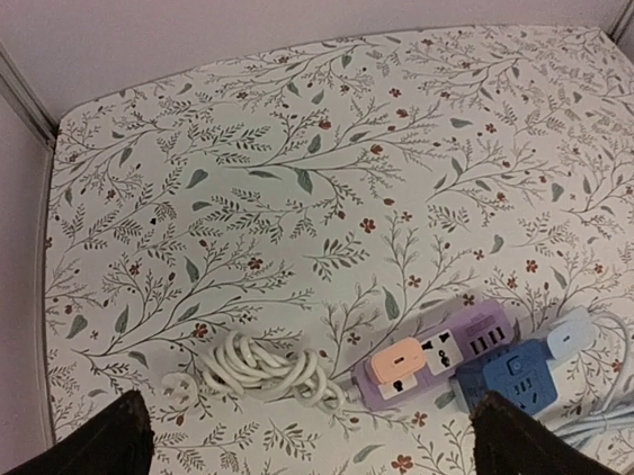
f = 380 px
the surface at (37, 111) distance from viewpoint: 46.5cm.
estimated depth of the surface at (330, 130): 47.2cm.
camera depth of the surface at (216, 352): 32.3cm.
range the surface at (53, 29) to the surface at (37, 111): 14.4cm.
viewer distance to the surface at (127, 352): 35.7cm.
